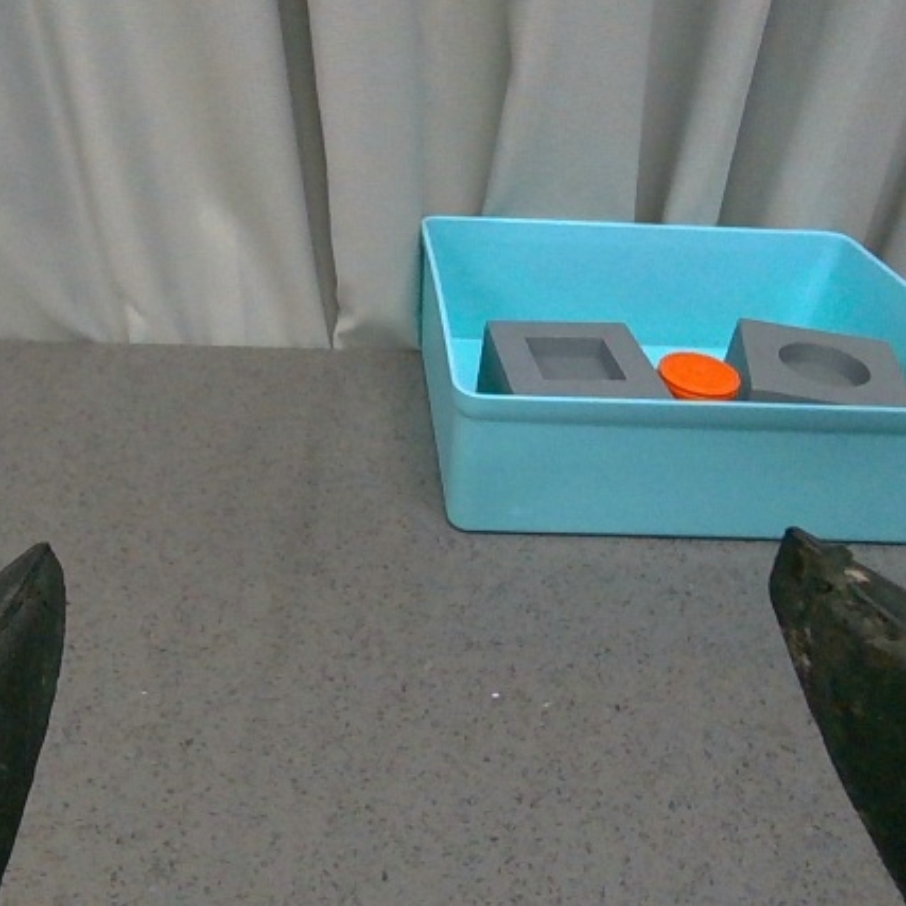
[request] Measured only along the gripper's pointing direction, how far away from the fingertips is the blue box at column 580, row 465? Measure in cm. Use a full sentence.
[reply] Projected onto the approach axis, the distance from the fingertips to the blue box at column 580, row 465 comes to 29.5 cm.
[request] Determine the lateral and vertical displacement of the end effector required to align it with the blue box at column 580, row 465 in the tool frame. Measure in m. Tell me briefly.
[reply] Move 0.124 m to the right and 0.184 m down.
